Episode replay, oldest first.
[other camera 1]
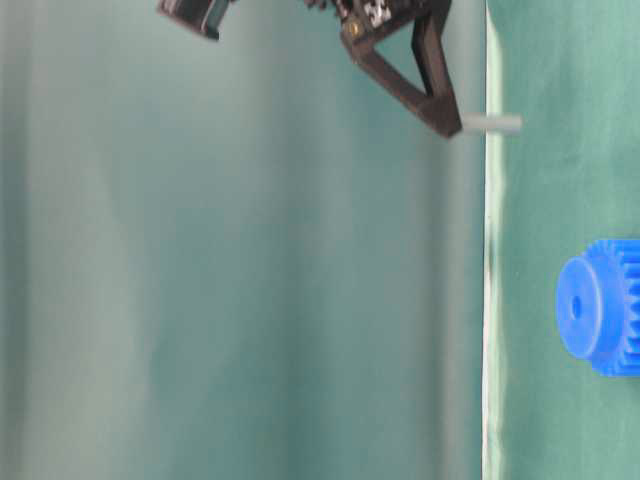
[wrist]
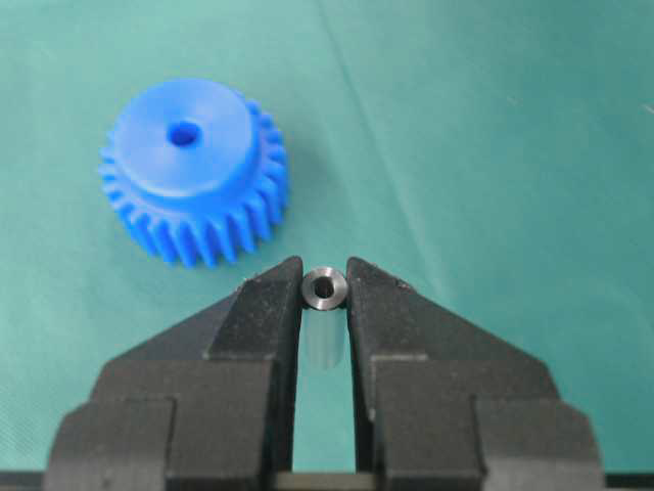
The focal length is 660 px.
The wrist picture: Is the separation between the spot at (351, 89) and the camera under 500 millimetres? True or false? True.
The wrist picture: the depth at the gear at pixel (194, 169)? ~266 millimetres.
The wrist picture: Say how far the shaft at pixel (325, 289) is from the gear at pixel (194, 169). ~124 millimetres.
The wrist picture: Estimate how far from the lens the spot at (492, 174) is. ~313 millimetres.
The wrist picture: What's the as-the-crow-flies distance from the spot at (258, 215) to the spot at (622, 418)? ~167 millimetres.
